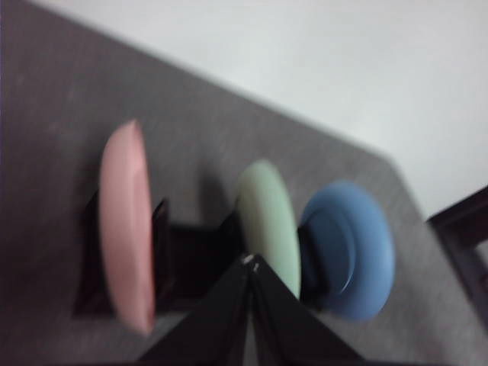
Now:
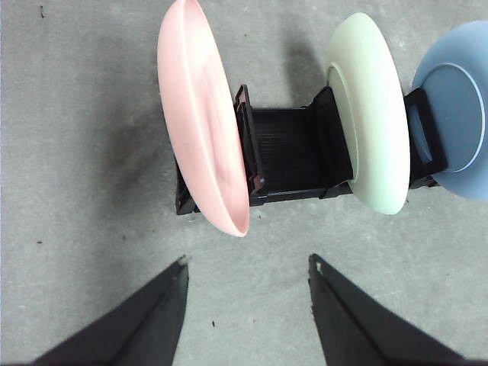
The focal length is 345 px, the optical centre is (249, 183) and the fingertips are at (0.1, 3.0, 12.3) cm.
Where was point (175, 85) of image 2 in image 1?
[118, 182]
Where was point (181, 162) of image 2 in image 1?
[107, 247]
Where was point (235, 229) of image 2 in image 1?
[143, 322]
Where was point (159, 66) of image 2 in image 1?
[104, 167]
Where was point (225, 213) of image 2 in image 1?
[137, 304]
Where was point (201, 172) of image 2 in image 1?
[126, 258]
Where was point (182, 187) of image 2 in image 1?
[86, 285]
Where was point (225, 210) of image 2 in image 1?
[138, 302]
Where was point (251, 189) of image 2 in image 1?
[159, 292]
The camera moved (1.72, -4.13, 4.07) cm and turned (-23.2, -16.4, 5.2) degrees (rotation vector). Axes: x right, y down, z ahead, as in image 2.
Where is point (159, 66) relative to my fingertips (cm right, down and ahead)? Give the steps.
Same point in image 1: (104, 167)
Lens distortion: small
With the camera's turn undone = (104, 167) rotated by (23.2, 16.4, -5.2) degrees = (196, 32)
Disparity in x = 196 - 159 = 37 px
Pixels from centre = 196 - 249 = -53 px
Depth = (focal length · move right - pixels from centre · move ahead) / disparity = (345 · 1.72 - (-53) · 4.07) / 37 = (593.4 - (-215.71)) / 37 = 809.11 / 37 = 21.9 cm
Right of the camera = (x - centre x) · depth / focal length = (159 - 249) · 21.9 / 345 = -5.7 cm
Down from the camera = (y - centre y) · depth / focal length = (66 - 183) · 21.9 / 345 = -7.4 cm
From the fingertips = (right, down, depth) - fingertips = (-5.7, -7.4, 21.9) - (0.1, 3.0, 12.3) = (-5.8, -10.4, 9.6) cm
Between the fingers? no
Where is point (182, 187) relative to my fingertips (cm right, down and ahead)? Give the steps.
Same point in image 1: (86, 285)
Lens distortion: small
With the camera's turn undone = (86, 285) rotated by (23.2, 16.4, -5.2) degrees = (202, 148)
Disparity in y = 148 - 187 = -39 px
Pixels from centre = 148 - 183 = -35 px
Depth = (focal length · move down - pixels from centre · move ahead) / disparity = (345 · (-4.13) - (-35) · 4.07) / (-39) = (-1424.85 - (-142.45)) / (-39) = -1282.4 / (-39) = 32.9 cm
Right of the camera = (x - centre x) · depth / focal length = (182 - 249) · 32.9 / 345 = -6.4 cm
Down from the camera = (y - centre y) · depth / focal length = (187 - 183) · 32.9 / 345 = 0.4 cm
From the fingertips = (right, down, depth) - fingertips = (-6.4, 0.4, 32.9) - (0.1, 3.0, 12.3) = (-6.5, -2.6, 20.6) cm
Between the fingers? no
